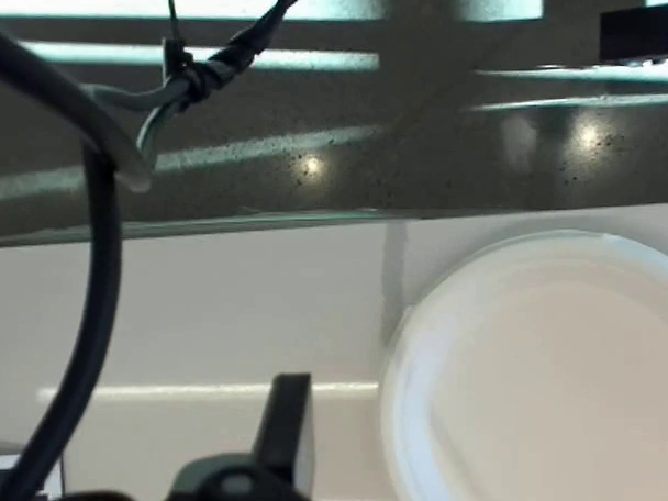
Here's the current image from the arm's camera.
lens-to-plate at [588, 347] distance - 18.3 inches
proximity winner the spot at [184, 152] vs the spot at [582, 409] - the spot at [582, 409]
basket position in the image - not in the image
